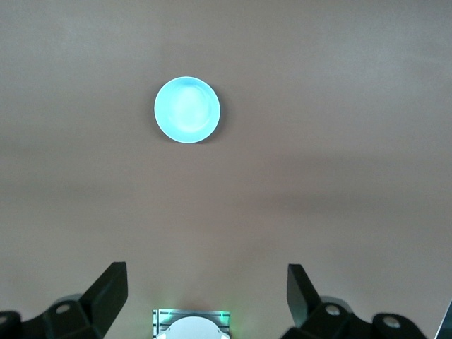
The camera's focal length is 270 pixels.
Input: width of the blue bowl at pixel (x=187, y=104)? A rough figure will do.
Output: Approximately 12 cm.
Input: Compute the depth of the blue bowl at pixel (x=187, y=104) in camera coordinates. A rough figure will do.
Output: Approximately 53 cm.
